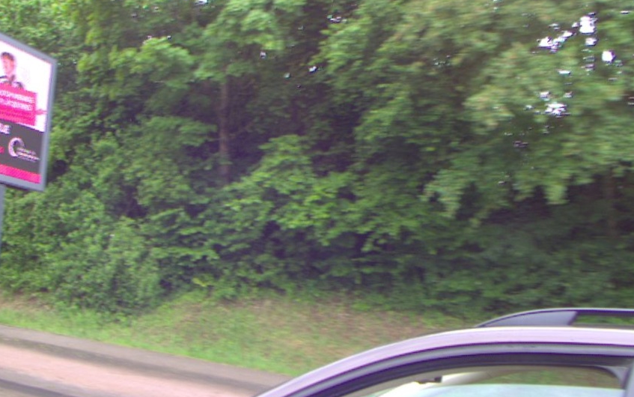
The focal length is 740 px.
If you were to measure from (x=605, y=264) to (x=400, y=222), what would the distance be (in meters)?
3.96

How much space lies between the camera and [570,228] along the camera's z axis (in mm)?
15496

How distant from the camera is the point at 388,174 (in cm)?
1559

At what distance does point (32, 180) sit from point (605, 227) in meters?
13.2

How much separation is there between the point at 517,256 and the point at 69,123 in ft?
40.3

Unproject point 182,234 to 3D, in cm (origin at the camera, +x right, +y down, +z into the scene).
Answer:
(-337, 83, 1827)

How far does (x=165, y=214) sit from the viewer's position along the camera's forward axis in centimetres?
1773

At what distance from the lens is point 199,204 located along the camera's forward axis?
18.1 m

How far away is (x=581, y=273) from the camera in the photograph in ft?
50.1

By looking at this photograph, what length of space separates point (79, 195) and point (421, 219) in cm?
944

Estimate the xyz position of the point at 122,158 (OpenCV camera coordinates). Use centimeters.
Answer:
(-509, -103, 1911)

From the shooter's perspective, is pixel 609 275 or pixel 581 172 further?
pixel 609 275

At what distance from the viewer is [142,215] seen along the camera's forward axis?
21.4m

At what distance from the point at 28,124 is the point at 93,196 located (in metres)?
4.16

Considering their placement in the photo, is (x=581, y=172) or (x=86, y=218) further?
(x=86, y=218)

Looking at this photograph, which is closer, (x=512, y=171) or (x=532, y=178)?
(x=532, y=178)

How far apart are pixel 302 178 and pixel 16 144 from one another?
237 inches

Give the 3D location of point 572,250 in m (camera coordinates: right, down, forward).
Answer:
(5.84, 1.22, 18.04)

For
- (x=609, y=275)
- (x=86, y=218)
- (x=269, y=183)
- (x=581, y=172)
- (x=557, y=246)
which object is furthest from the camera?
(x=86, y=218)

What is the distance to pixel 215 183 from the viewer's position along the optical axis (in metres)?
19.1

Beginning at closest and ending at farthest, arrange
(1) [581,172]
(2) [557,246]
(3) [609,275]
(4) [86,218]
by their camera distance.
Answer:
(1) [581,172] < (3) [609,275] < (2) [557,246] < (4) [86,218]

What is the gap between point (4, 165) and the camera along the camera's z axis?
46.8 feet

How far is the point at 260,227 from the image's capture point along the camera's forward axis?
1803cm
